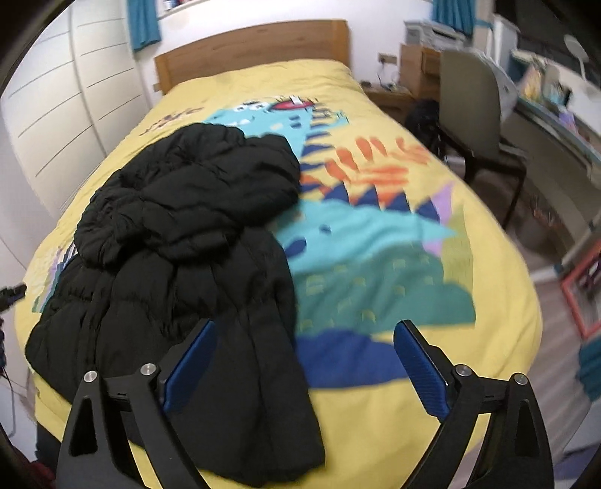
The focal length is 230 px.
Question: Which one is more in the foreground, the jacket near (x=187, y=233) or the grey chair near (x=473, y=112)?
Answer: Should be the jacket.

Question: distance from camera to pixel (x=369, y=394)?
Answer: I'd estimate 8.0 in.

Question: Measure the straight-line distance from the grey chair near (x=473, y=112) to the jacket near (x=187, y=233).
Answer: About 41.7 in apart.

Question: Where along the depth axis is pixel (x=273, y=88), counting from the camera?
Answer: Maybe 40.9 in.

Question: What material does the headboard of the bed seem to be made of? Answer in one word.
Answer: Wood

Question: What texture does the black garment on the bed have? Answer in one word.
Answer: Quilted

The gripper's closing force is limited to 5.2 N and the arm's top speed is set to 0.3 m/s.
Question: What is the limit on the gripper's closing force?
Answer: The gripper's closing force is limited to 5.2 N.

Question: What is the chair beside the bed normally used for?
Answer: It is normally used for sitting on.

